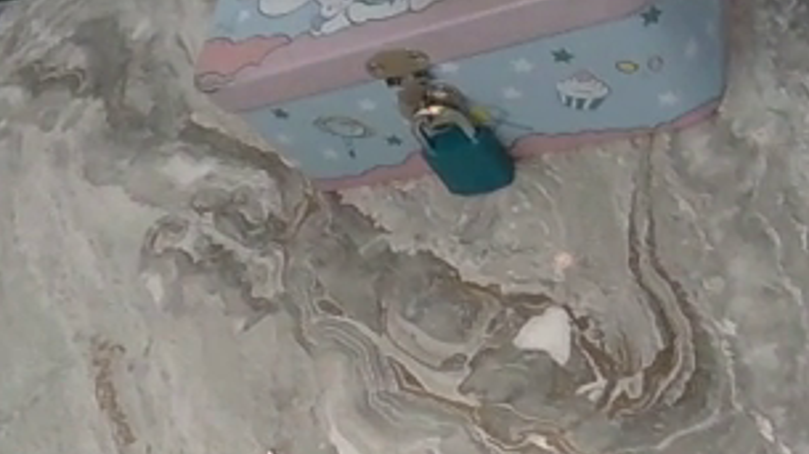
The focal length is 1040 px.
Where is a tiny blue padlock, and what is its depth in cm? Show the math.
Pixel: (465, 155)
Edges: (436, 171), (486, 128)
Apparent size = sqrt((486 - 436)^2 + (171 - 128)^2) = 66 px
True size ≈ 2.3 cm
Distance from the camera = focal length * true size / apparent size = 1040 * 2.3 / 66 = 36.2 cm
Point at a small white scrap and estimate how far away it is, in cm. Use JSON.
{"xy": [547, 333], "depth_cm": 33.5}
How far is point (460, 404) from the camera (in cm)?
34.2
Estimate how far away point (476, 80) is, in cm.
33.7
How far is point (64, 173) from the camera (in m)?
0.563
